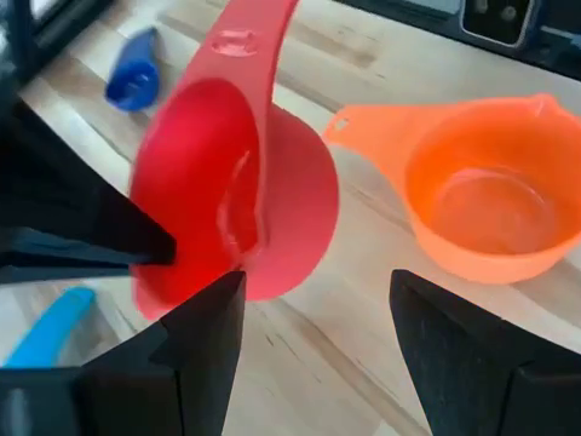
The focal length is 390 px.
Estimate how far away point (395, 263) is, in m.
0.23
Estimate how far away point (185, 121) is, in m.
0.15
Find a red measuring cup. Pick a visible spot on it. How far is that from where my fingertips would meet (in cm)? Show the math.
Where the fingertips would meet: at (322, 290), depth ≈ 11.0 cm
Red measuring cup: at (236, 176), depth ≈ 16.3 cm
Ahead = object depth - fingertip depth = 16.3 - 11.0 = 5.3 cm
Right of the fingertips ≈ -3.0 cm
Down from the fingertips ≈ -3.8 cm
Straight-line distance = √(ahead² + right² + down²) = √(5.3² + (-3.0)² + (-3.8)²) = 7.2 cm
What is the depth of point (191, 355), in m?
0.06
